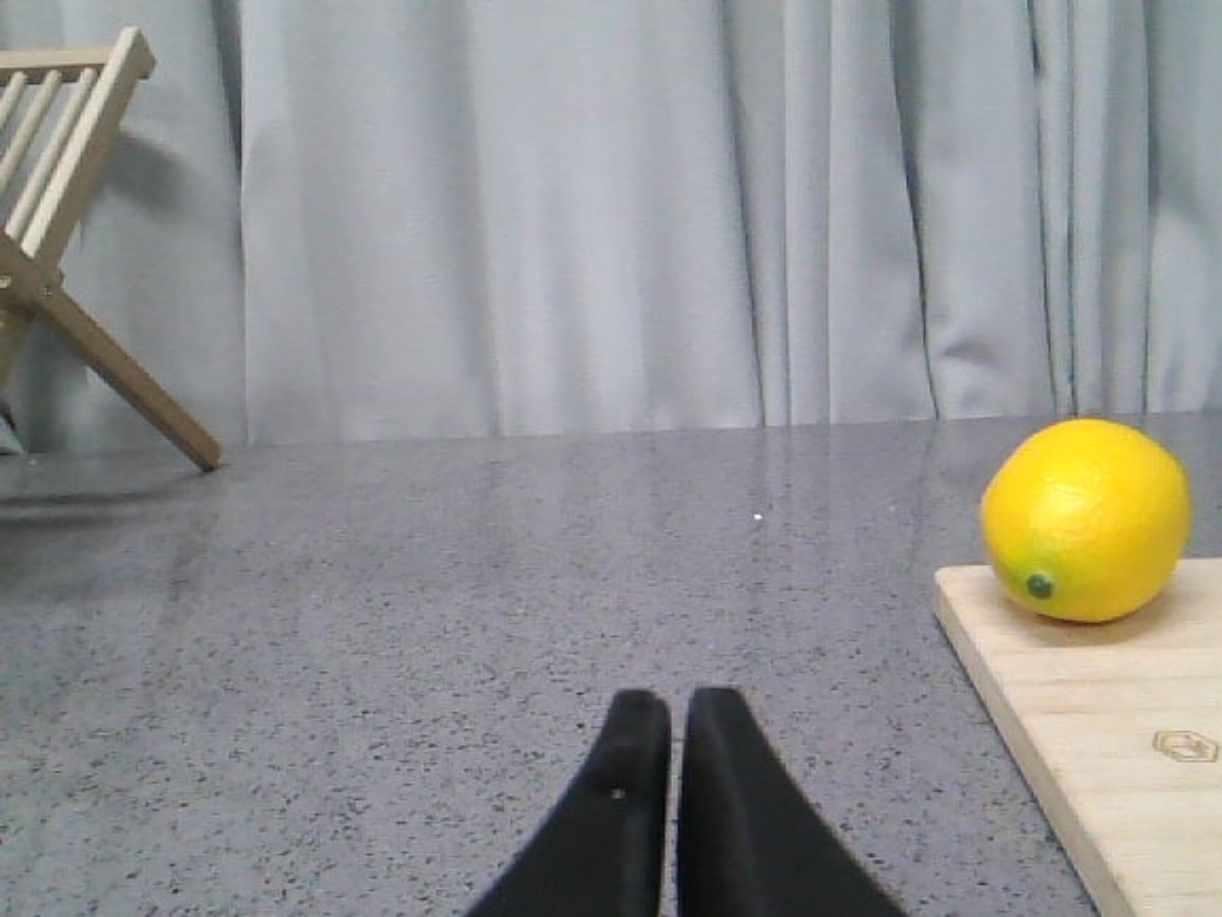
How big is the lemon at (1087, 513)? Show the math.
True size: about 7.5 cm
Endpoints: (1038, 612), (1130, 428)
Apparent size = sqrt((1130 - 1038)^2 + (612 - 428)^2) = 206 px
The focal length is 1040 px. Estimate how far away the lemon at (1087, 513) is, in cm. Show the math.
Distance = focal length * true size / apparent size = 1040 * 7.5 / 206 = 37.9 cm
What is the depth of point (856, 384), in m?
0.74
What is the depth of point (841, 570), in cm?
48.3
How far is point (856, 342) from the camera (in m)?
0.73
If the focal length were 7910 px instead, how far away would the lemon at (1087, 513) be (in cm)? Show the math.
Distance = focal length * true size / apparent size = 7910 * 7.5 / 206 = 288.0 cm
